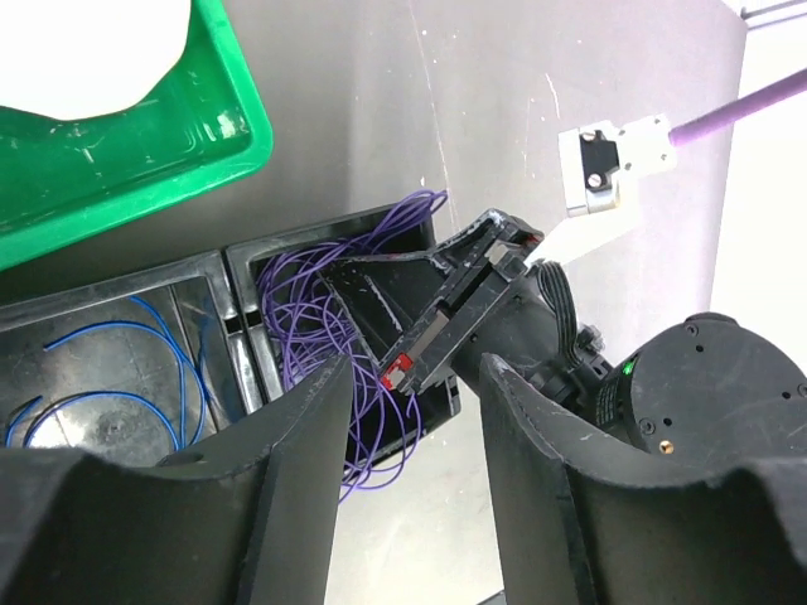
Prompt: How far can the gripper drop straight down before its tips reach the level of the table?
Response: 18.7 centimeters

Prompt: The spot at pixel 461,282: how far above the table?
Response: 13.3 centimeters

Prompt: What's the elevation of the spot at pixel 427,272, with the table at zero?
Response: 10.4 centimeters

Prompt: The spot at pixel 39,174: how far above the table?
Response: 0.0 centimeters

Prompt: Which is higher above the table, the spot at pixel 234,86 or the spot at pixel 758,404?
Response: the spot at pixel 758,404

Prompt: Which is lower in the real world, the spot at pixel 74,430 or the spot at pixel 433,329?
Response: the spot at pixel 74,430

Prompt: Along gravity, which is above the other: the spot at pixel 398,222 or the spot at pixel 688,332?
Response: the spot at pixel 688,332

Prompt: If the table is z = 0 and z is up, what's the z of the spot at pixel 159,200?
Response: 6.3 centimeters

